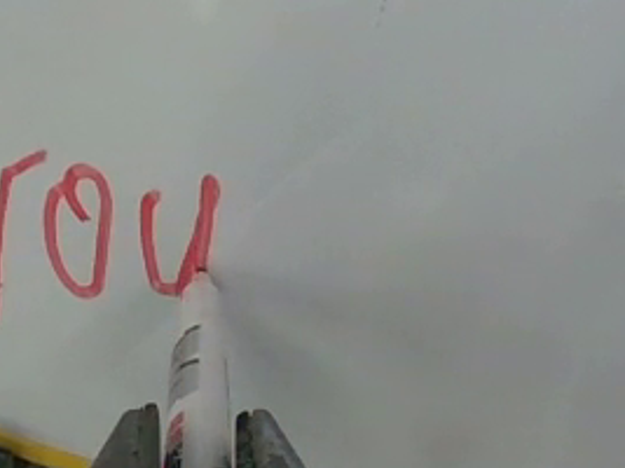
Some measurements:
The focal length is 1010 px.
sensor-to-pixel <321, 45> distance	20 cm
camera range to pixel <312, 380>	23 cm
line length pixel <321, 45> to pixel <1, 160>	8 cm
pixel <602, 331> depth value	22 cm
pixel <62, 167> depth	22 cm
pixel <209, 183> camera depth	22 cm
